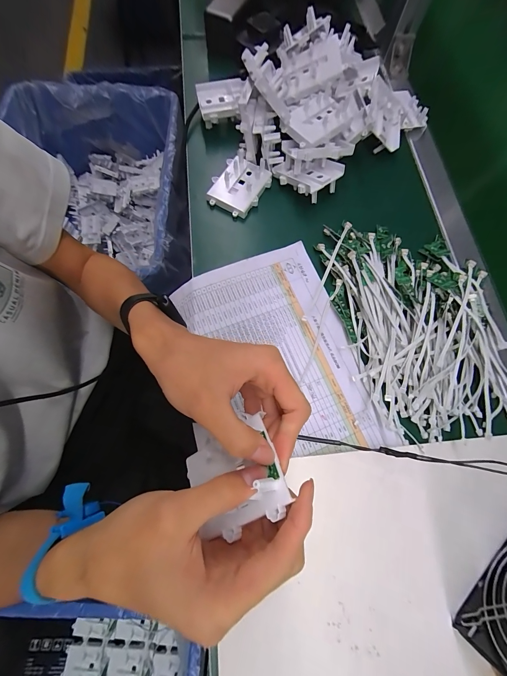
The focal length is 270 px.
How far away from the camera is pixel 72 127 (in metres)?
0.713

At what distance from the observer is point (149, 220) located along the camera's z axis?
783mm

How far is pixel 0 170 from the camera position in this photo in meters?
0.241

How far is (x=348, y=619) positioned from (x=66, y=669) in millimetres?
613

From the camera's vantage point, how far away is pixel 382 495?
0.270 metres

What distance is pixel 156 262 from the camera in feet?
1.710

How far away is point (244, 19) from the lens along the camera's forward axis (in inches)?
16.52

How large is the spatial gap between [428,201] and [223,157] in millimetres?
299

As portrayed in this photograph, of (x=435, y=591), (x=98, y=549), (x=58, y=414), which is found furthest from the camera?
(x=58, y=414)

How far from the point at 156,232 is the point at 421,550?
0.620 metres

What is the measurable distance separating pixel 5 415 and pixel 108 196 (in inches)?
25.94

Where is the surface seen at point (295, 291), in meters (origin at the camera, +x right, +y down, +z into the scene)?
(0.053, -0.058, 0.341)

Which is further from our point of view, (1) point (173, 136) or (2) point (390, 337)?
(1) point (173, 136)

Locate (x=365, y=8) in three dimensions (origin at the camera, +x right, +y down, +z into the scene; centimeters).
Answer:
(20.6, -60.2, 49.3)

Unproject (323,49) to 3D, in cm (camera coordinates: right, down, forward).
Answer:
(9.3, -38.7, 36.2)

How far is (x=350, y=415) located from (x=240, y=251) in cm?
24.2

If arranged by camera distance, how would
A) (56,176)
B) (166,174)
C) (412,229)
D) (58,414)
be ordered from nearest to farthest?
(56,176), (58,414), (412,229), (166,174)

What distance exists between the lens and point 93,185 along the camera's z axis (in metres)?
0.742

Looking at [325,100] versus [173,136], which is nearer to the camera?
[325,100]

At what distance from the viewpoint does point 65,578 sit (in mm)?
162

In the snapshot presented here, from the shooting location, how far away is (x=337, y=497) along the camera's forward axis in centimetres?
27.3

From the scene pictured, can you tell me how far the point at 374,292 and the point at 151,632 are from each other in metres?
0.727

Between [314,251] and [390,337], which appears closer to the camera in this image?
[390,337]
